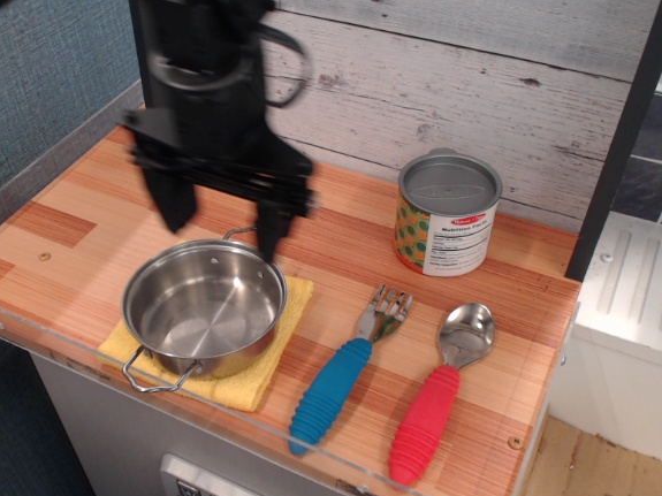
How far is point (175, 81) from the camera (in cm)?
29.3
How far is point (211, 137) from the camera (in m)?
0.321
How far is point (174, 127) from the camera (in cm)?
32.9
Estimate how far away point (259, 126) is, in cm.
34.3
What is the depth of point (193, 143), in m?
0.329
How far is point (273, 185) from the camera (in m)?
0.335
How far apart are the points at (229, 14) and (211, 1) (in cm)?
0.9
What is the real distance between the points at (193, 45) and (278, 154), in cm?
6.6
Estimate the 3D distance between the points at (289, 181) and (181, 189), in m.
0.073
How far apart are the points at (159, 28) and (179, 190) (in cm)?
10.6
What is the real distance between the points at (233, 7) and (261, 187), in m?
0.092
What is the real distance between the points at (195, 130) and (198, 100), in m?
0.018
